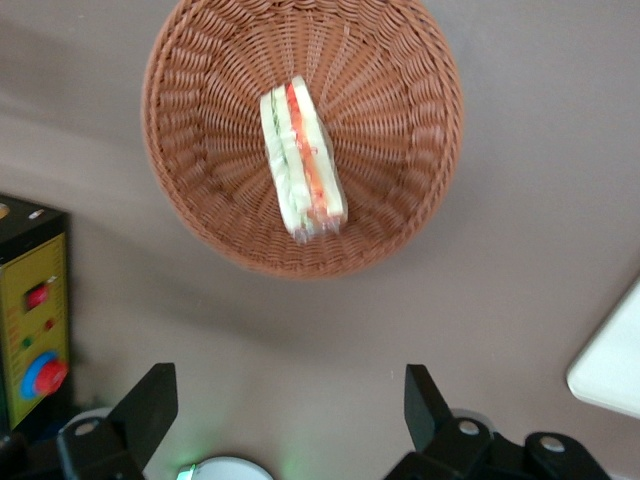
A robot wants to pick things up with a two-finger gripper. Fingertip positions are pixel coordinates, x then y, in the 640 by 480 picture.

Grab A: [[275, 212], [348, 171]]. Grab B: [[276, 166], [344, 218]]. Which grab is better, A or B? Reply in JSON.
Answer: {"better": "A", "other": "slips"}

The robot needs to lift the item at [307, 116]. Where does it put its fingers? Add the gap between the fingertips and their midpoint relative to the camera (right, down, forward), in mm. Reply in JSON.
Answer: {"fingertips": [[264, 197], [355, 171]], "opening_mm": 80, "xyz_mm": [-11, -50, 325]}

